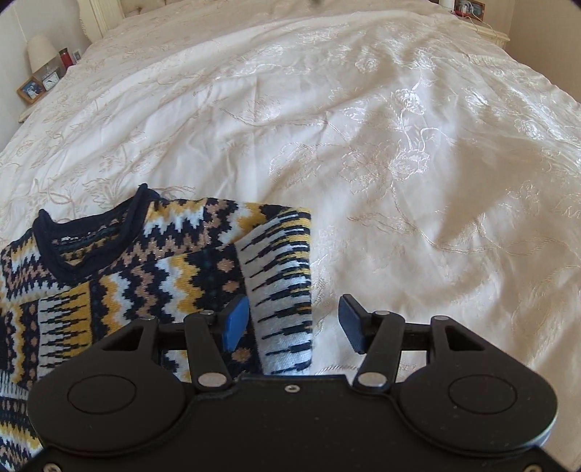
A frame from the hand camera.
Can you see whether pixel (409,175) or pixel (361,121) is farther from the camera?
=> pixel (361,121)
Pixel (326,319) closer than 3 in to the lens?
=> no
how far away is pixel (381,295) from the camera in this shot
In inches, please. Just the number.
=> 7.3
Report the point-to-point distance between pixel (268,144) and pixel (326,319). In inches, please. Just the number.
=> 7.1
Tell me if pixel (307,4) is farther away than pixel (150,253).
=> yes
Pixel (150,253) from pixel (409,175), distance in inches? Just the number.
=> 9.5
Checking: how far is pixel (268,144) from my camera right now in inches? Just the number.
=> 10.5
